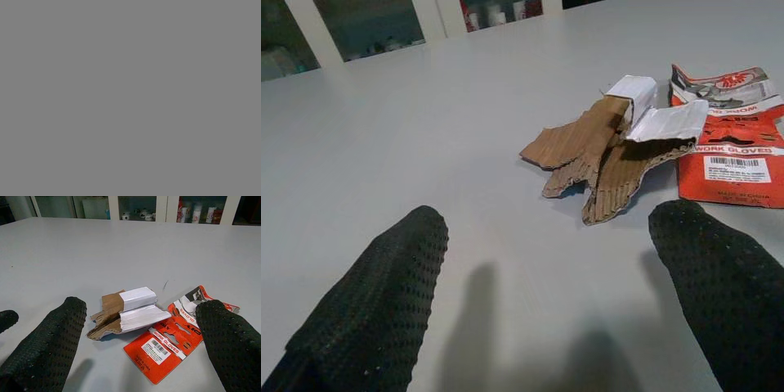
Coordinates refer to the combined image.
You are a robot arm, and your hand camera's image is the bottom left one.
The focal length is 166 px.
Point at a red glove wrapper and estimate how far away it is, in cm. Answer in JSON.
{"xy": [169, 345], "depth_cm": 19.6}
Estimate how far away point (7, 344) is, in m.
0.209
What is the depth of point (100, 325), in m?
0.214
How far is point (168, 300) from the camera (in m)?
0.260
